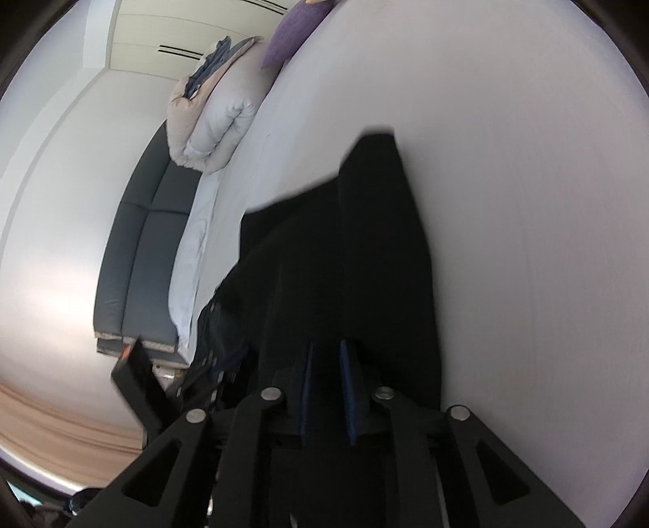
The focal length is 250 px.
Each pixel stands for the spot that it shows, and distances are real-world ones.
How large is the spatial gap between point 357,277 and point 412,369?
2.04 inches

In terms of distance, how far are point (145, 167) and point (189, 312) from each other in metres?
1.292

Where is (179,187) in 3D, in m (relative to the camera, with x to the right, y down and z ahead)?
(-1.042, -0.667, 1.469)

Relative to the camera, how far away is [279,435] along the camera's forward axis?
6.6cm

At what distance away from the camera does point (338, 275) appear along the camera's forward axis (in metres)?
0.145

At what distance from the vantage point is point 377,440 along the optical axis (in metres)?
0.066

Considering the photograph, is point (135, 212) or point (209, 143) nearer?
point (209, 143)

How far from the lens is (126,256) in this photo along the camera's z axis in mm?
1214

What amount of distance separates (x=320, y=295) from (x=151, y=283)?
5.059 feet

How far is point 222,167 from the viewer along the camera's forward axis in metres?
1.152

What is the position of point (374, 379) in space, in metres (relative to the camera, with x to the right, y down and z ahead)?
(0.019, 0.039, 0.091)

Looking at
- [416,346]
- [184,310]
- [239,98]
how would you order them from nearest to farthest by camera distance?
[416,346]
[239,98]
[184,310]

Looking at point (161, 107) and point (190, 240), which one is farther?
point (161, 107)

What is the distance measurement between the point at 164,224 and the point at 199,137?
2.472ft

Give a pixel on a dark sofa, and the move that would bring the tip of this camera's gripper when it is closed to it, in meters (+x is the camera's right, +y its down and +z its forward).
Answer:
[137,252], offset (-1.200, -0.219, 1.130)

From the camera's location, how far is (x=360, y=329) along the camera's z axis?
0.117m

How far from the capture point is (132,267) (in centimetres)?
122.5

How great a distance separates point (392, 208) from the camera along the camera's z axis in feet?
0.393
